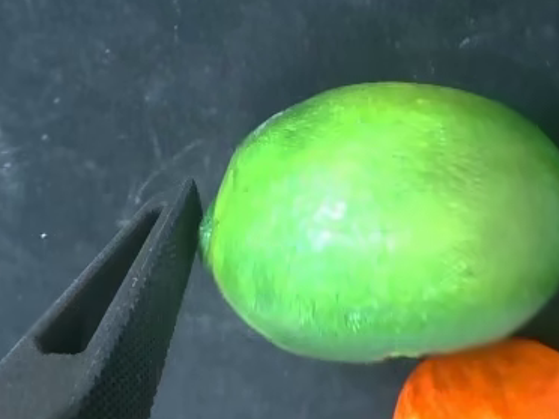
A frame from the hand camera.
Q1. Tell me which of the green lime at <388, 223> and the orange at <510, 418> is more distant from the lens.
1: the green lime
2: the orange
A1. 2

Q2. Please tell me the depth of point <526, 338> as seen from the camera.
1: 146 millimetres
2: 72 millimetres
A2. 1

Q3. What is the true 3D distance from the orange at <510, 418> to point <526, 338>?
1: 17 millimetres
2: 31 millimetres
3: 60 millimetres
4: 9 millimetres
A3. 2

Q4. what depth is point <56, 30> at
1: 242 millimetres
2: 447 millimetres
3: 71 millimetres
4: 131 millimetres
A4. 4

